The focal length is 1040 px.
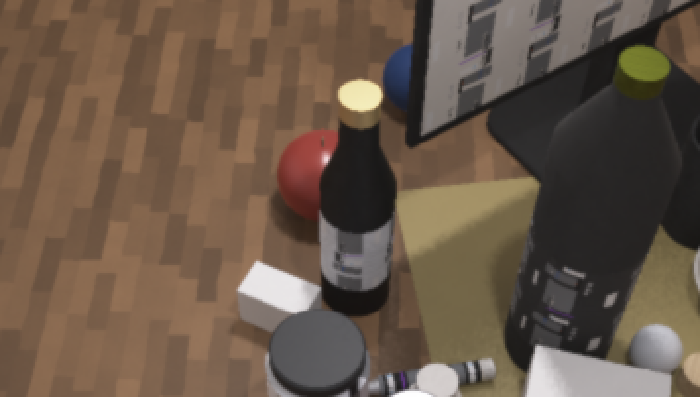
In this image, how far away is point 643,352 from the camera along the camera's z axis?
32.42 inches

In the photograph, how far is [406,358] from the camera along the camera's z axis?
0.86 m

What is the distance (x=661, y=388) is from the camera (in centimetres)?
76.1

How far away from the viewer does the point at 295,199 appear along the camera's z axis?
910mm

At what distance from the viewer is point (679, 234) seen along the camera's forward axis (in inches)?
36.67

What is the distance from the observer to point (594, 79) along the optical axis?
98.2 centimetres

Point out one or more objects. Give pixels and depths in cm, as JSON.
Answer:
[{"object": "jar", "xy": [319, 390], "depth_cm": 69.4}]
